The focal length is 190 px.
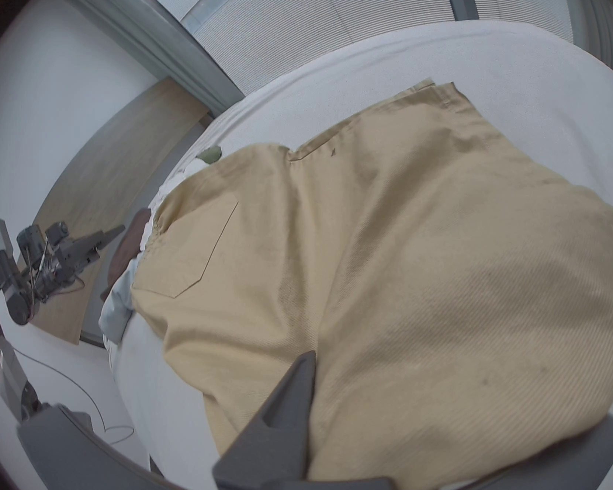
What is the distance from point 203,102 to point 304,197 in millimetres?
1410

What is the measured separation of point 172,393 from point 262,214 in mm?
219

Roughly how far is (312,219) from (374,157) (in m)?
0.069

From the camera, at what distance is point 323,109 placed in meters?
0.256

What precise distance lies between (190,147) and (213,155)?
0.770 m

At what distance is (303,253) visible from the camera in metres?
0.148

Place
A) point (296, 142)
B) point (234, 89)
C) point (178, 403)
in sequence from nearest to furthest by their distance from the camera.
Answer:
point (178, 403) → point (296, 142) → point (234, 89)

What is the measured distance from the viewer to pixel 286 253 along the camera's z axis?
0.149m

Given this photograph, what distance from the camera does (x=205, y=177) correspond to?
213 millimetres

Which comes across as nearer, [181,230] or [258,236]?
[258,236]

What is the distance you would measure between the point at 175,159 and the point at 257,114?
0.800 meters

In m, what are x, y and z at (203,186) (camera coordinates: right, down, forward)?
(-0.125, -0.072, 0.216)

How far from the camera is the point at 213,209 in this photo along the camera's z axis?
22.7 centimetres

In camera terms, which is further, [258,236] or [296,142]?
[296,142]

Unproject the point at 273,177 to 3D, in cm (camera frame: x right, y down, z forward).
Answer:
(-3.5, -7.0, 19.5)

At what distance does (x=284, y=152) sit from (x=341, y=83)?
0.760 ft

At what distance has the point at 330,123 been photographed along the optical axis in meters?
0.220

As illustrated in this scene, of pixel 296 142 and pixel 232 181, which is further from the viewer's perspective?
pixel 296 142

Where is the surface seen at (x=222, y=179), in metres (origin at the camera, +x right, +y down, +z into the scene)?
(-0.095, -0.074, 0.204)

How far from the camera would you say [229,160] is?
199mm

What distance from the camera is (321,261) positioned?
0.446ft

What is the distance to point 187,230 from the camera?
243 mm

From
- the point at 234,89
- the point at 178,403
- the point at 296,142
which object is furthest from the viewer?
the point at 234,89
